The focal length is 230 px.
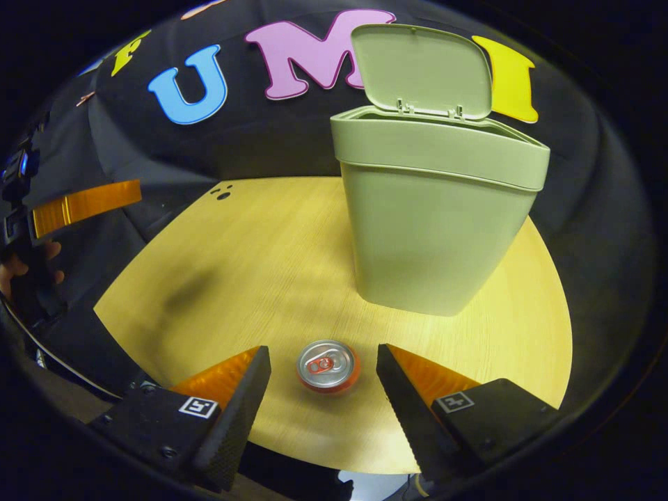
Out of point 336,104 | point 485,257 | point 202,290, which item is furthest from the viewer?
point 336,104

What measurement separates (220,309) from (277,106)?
0.562 metres

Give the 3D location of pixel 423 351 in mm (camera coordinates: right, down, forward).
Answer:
(122, 150, 253)

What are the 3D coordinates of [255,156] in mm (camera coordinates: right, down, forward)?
(-251, -353, 645)

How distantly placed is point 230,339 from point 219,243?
287 mm

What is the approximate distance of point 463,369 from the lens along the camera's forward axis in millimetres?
217

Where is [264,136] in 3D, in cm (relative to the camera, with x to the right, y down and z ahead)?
(-19.9, -38.6, 55.6)

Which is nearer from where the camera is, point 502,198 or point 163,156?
point 502,198

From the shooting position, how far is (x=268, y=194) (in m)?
0.650

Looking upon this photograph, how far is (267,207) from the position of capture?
590 millimetres

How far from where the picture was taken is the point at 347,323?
0.304 metres

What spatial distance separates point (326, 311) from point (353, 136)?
26.8 cm

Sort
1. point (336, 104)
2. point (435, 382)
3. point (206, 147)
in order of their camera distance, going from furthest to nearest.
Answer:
point (206, 147) → point (336, 104) → point (435, 382)

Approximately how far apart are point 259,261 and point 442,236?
0.342 m

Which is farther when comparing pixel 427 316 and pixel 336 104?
pixel 336 104

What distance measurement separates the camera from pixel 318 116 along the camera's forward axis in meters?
0.474

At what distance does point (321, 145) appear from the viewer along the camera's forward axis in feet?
1.861

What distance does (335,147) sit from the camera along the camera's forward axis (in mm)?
182

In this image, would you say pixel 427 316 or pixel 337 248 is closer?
pixel 427 316

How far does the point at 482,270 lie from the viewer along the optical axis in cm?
20.2

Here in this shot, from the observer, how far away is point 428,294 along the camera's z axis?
0.263 metres

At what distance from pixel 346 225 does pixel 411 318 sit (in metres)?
0.267

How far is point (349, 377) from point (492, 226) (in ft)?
0.635
